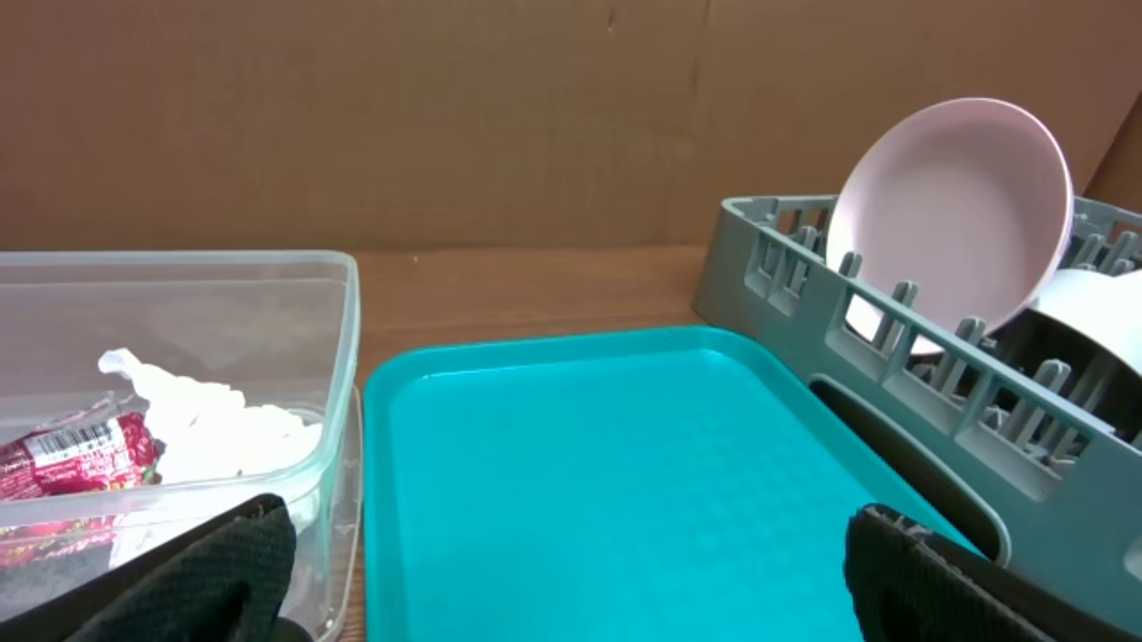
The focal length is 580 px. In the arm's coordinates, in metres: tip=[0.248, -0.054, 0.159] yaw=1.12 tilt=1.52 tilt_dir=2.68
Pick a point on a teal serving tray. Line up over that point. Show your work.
Teal serving tray: at (620, 482)
Going straight down, the gripper lands: below the picture
Offset right in the picture ≈ 0.046 m
Offset up in the picture ≈ 0.181 m
Picture right, in the arm's axes = (cos(yaw), sin(yaw)) = (cos(1.12), sin(1.12)) = (0.436, 0.900)
Picture up, in the arm's axes = (-sin(yaw), cos(yaw)) = (-0.900, 0.436)
Move = offset right × picture right + offset up × picture up = 0.046 × (0.436, 0.900) + 0.181 × (-0.900, 0.436) = (-0.143, 0.120) m
Goal = tip + move = (0.248, -0.054) + (-0.143, 0.120) = (0.105, 0.066) m
Length of the move = √((-0.143)² + 0.120²) = 0.187 m
Lined up before the move (within 0.02 m)? 0.187 ≥ 0.02, so no
